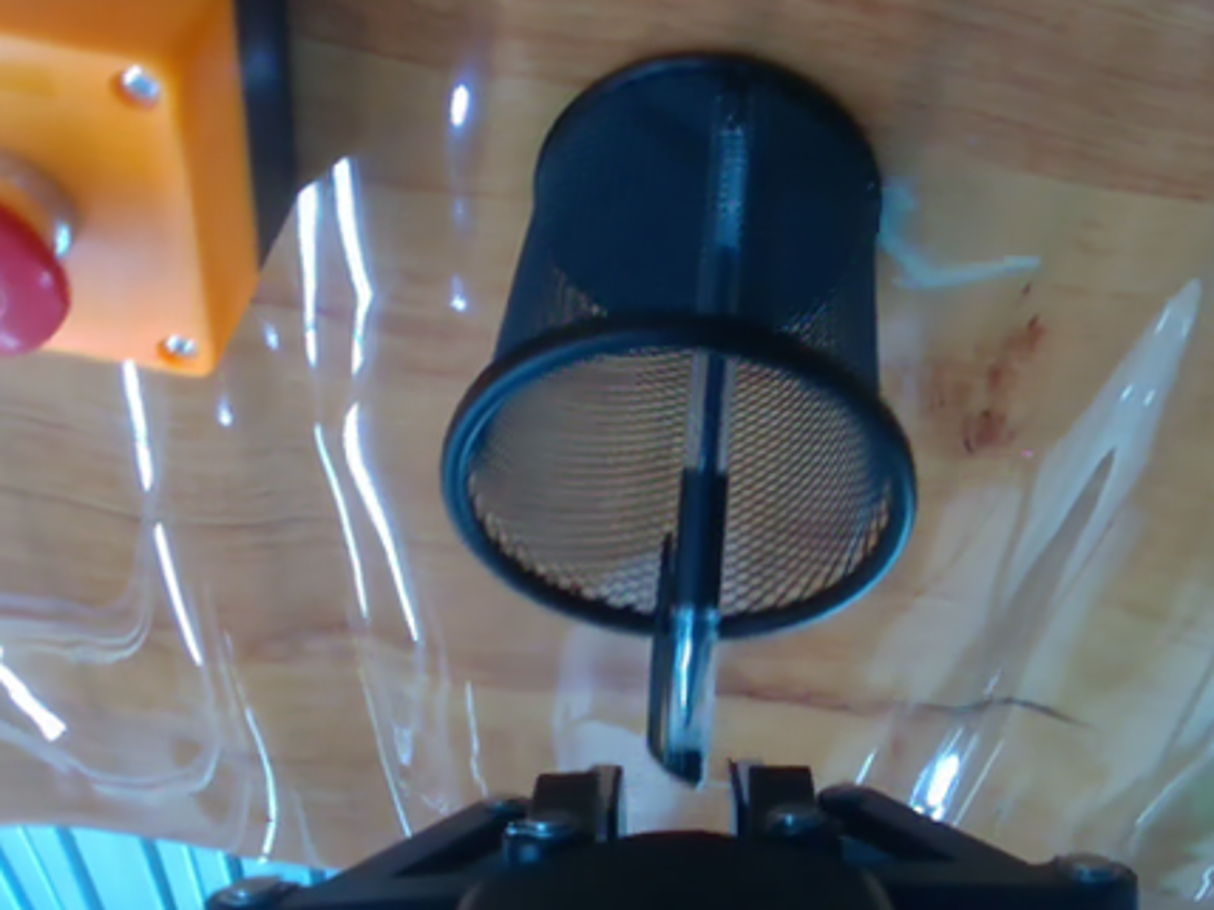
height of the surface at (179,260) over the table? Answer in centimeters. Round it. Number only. 6
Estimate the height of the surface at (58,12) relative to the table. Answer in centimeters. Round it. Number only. 5
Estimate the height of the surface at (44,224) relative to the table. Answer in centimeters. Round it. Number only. 7
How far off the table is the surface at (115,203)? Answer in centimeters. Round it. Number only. 6
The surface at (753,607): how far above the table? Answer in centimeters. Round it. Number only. 9
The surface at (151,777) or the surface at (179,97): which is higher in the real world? surface at (179,97)
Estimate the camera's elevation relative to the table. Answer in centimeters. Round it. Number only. 24
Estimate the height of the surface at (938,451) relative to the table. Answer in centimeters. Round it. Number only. 0
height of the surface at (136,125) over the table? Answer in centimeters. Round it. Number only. 6
